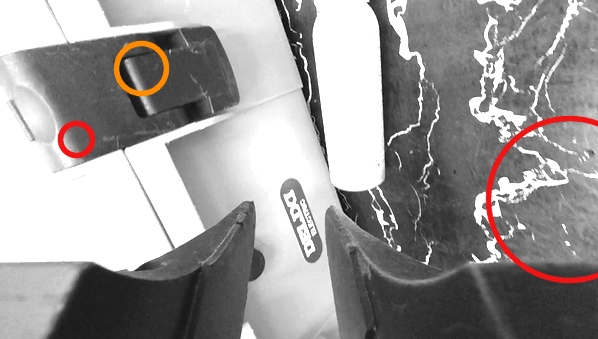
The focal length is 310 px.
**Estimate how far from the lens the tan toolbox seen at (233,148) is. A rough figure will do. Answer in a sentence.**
The tan toolbox seen at (233,148) sits about 0.21 m away.

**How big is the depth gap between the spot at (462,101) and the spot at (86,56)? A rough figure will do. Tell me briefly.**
0.06 m.

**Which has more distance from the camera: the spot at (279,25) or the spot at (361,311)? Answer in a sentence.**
It's the spot at (279,25).

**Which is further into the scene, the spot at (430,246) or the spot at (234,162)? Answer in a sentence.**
The spot at (430,246) is further.

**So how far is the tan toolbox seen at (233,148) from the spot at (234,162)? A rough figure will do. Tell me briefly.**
Straight line: 0.01 m.

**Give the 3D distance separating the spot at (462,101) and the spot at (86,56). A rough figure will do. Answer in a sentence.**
The distance is about 0.21 m.

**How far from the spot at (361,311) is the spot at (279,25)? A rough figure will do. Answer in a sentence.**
They're about 0.24 m apart.

